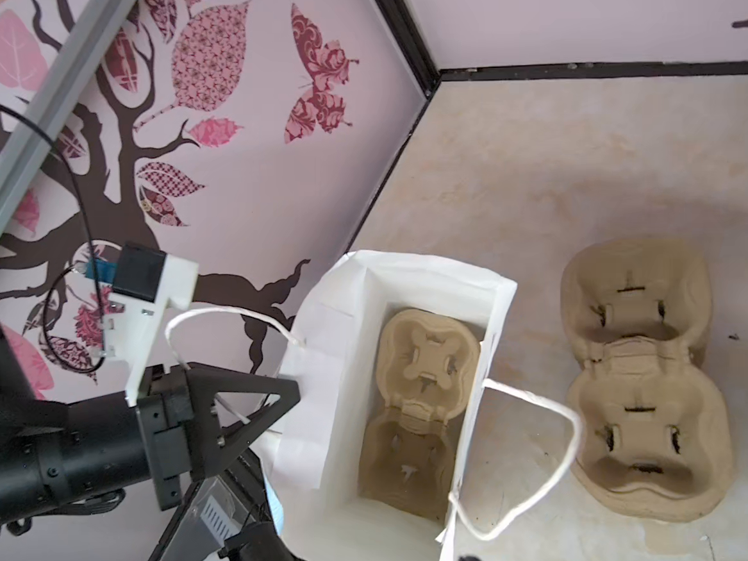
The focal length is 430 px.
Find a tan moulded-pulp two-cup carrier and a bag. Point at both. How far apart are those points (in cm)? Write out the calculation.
Tan moulded-pulp two-cup carrier: pixel (655, 460), depth ≈ 34.7 cm
Bag: pixel (347, 324), depth ≈ 32.9 cm
Gap in the image plane ≈ 26.8 cm
Depth gap = 34.7 - 32.9 = 1.8 cm
Distance = √(gap in the image plane² + depth gap²) = √(26.8² + 1.8²) = 26.9 cm
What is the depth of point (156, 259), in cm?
26.1
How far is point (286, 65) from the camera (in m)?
0.65
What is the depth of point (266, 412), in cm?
30.8
